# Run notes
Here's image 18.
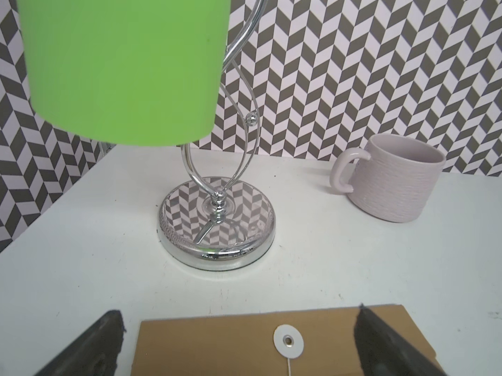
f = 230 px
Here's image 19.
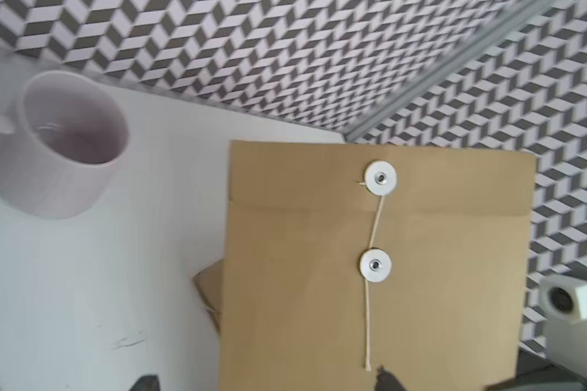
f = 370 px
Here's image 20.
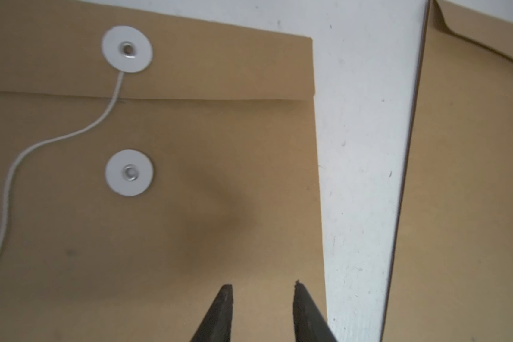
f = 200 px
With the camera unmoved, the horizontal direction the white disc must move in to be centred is right.
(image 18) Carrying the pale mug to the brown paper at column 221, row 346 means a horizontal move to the left in the frame.
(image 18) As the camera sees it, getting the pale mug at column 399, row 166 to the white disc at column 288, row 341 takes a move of 16.6 cm left, 14.9 cm down and 9.6 cm back.
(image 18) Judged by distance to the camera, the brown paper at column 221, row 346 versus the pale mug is closer.
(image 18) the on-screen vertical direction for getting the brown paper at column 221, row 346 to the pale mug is up
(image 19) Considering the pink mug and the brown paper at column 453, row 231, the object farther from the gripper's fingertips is the pink mug.
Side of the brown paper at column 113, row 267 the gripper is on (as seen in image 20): right
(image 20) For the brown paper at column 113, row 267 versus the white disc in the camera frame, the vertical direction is down.
